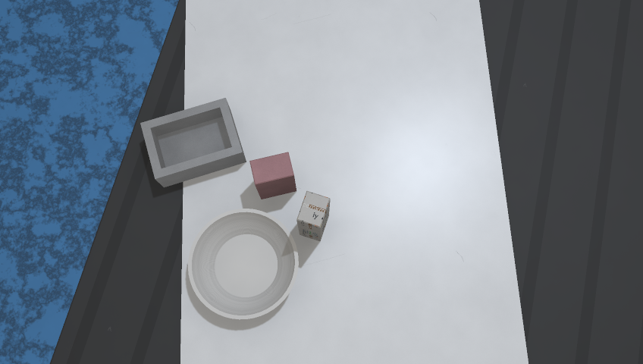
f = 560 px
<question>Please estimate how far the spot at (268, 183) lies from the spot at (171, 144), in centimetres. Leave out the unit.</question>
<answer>12.3</answer>
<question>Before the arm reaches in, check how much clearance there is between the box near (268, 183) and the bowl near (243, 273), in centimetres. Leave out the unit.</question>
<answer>1.6</answer>
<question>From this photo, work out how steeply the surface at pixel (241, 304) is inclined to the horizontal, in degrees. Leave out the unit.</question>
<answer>48</answer>
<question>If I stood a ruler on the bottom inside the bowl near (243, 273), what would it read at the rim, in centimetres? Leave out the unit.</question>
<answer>2.2</answer>
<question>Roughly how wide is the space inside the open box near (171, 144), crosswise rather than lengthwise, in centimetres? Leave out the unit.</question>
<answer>4.3</answer>
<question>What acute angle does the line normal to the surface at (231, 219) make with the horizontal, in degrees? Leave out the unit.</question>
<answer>35</answer>
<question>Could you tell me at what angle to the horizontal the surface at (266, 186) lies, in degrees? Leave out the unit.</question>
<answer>90</answer>
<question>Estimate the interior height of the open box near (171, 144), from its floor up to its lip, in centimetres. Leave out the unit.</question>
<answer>2.4</answer>
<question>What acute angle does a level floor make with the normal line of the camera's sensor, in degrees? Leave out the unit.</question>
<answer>75</answer>
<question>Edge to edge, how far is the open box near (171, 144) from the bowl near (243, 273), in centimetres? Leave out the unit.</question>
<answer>4.9</answer>
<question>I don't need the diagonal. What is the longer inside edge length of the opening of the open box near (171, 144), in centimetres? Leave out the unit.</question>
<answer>6.9</answer>
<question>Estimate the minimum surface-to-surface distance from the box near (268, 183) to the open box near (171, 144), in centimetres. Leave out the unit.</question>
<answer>2.0</answer>
